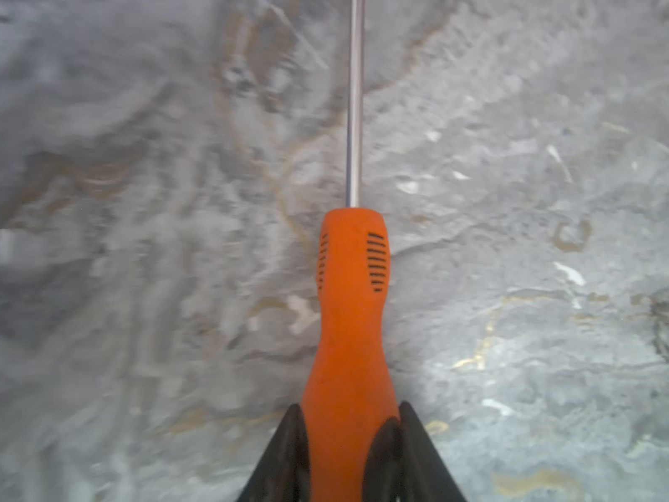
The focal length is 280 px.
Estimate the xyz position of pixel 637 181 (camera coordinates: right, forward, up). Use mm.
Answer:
(106, 93, 23)

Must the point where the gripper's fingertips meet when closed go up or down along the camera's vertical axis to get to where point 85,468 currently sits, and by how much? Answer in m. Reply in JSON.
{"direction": "down", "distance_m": 0.028}

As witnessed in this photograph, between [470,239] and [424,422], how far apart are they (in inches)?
2.61

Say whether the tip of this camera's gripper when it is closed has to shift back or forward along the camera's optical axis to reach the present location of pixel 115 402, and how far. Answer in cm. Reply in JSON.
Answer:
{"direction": "forward", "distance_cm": 2.0}

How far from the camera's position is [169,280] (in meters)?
0.11

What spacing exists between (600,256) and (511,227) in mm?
33

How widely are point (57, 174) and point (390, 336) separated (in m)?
0.13

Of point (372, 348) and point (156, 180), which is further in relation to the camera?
point (156, 180)

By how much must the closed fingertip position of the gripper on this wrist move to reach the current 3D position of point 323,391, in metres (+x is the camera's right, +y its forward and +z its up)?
(-0.007, -0.020, 0.018)

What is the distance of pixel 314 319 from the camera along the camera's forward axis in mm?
105

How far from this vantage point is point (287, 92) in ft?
0.33

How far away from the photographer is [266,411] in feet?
0.36

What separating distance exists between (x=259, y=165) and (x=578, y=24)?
118mm

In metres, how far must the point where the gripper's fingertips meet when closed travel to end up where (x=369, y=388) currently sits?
0.03

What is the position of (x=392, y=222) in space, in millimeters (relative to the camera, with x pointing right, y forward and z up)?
(21, 100, 9)

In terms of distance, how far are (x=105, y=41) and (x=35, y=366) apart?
11.7cm

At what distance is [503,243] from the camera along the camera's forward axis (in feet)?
0.32

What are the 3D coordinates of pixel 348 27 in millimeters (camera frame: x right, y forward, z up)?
(5, 98, 72)

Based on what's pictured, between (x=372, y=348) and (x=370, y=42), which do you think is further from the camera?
(x=370, y=42)

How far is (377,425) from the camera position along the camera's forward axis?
0.07 metres

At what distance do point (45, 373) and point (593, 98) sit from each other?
0.730ft

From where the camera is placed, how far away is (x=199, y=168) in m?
0.11

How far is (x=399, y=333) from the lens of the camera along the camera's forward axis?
0.10m

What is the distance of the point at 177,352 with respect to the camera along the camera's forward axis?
11.0cm
